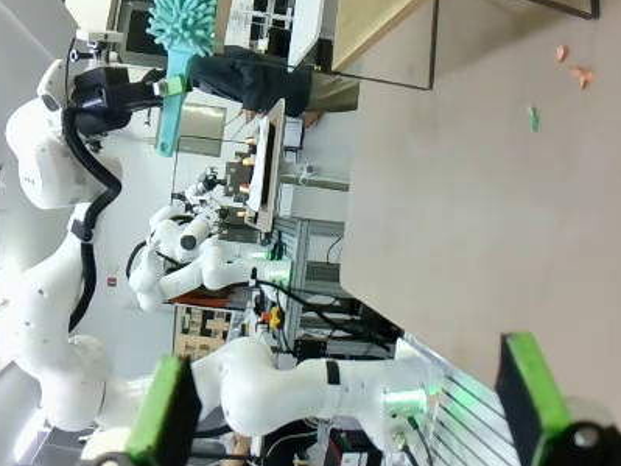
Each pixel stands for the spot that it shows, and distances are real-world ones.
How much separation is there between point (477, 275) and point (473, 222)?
0.066 m

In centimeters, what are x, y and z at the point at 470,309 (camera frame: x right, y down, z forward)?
(19.1, 9.2, 65.6)

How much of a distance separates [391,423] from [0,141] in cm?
333.2

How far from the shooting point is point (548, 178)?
52.5cm

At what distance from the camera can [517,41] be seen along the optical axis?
592 mm

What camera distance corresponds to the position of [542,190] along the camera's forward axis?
0.533 metres

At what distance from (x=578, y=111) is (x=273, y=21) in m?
4.627

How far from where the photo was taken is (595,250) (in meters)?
0.446

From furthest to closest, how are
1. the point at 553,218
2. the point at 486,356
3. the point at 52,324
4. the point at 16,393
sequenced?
1. the point at 16,393
2. the point at 52,324
3. the point at 486,356
4. the point at 553,218

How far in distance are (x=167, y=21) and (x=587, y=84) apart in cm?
46.3

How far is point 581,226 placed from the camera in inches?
18.41

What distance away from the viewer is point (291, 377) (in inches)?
39.52

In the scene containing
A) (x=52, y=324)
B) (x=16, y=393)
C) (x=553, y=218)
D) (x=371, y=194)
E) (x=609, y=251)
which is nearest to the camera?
(x=609, y=251)

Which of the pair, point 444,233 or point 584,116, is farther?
point 444,233

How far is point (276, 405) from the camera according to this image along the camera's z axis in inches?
38.30

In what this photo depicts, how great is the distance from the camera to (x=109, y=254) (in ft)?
18.279

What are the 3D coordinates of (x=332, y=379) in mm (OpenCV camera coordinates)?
(42, 271, 1028)

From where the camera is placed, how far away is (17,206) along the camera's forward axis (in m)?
3.789

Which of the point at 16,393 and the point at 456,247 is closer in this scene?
the point at 456,247

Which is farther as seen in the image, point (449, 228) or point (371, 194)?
point (371, 194)

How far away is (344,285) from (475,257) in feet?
1.749

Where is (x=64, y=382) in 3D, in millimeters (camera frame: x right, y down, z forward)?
(-388, 244, 829)

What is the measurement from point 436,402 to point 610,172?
0.636 metres
